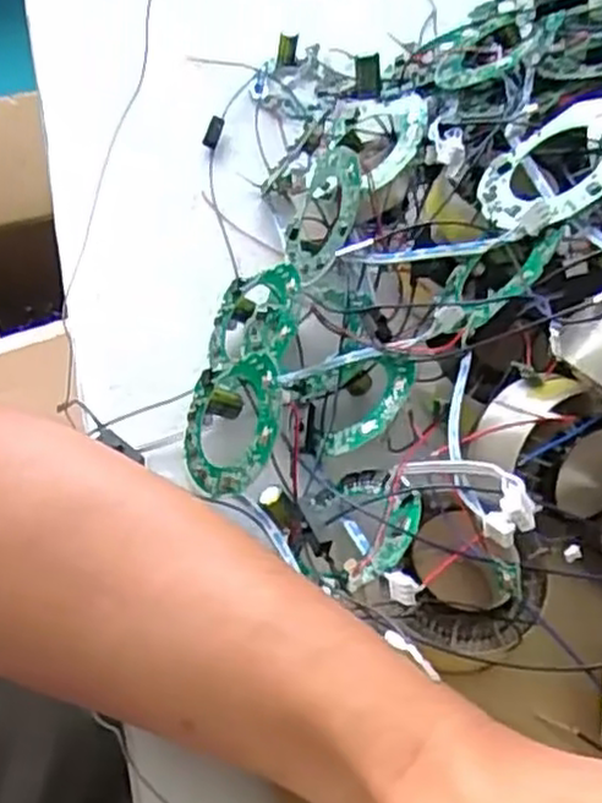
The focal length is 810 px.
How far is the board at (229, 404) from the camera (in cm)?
35.0
